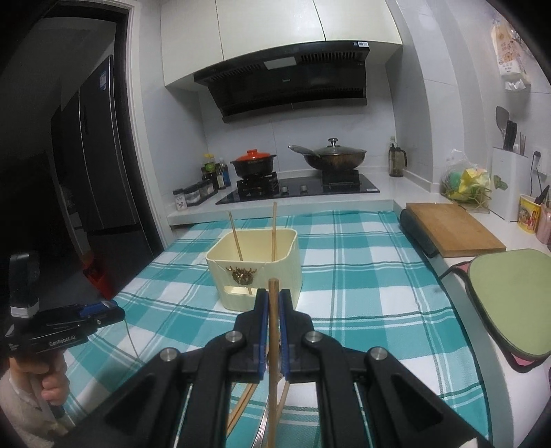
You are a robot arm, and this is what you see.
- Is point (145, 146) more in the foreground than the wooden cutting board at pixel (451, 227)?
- No
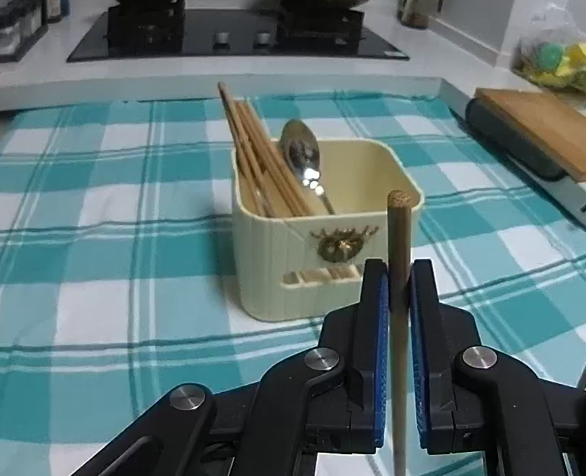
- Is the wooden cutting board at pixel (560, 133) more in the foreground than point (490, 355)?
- No
